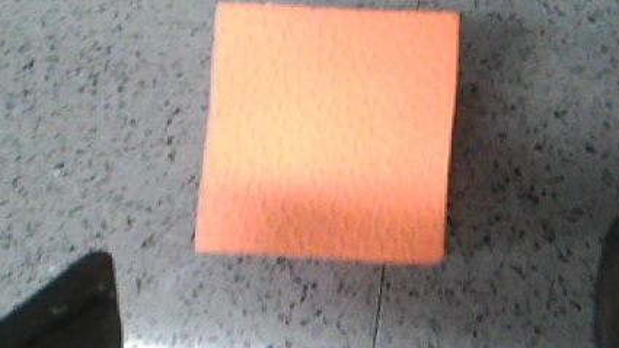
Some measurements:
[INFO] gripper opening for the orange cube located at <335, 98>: 0.058 metres.
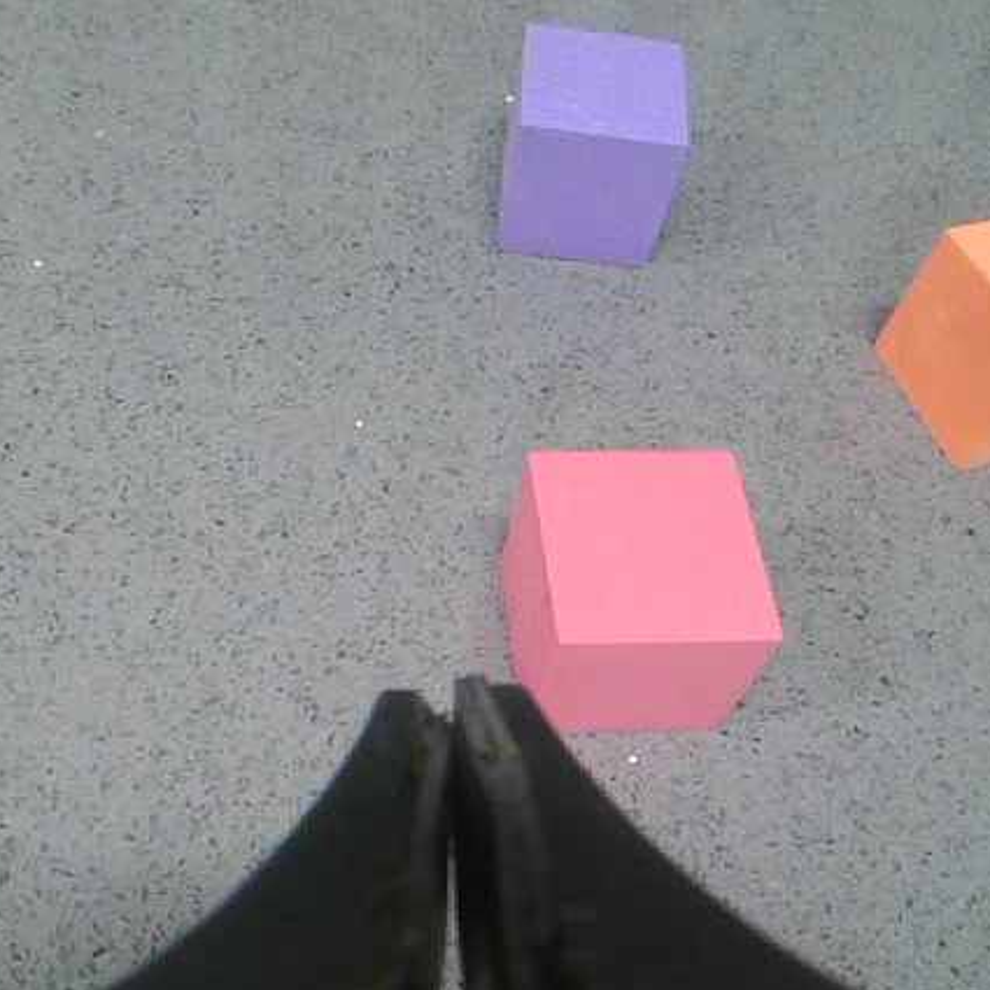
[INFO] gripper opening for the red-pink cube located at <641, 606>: 0.079 metres.
